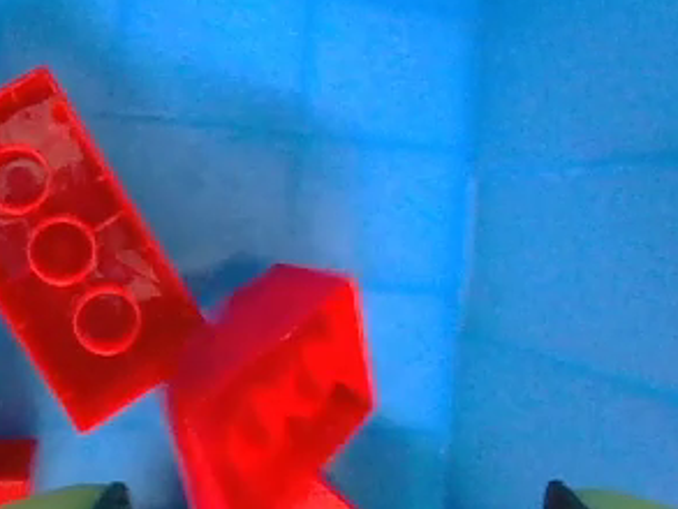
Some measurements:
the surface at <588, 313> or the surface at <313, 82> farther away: The surface at <313, 82>.
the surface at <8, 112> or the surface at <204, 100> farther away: The surface at <204, 100>.
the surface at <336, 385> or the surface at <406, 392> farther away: The surface at <406, 392>.
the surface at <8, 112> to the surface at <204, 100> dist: 2 in.
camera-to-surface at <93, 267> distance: 7 in.
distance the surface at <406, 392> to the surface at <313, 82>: 3 in.
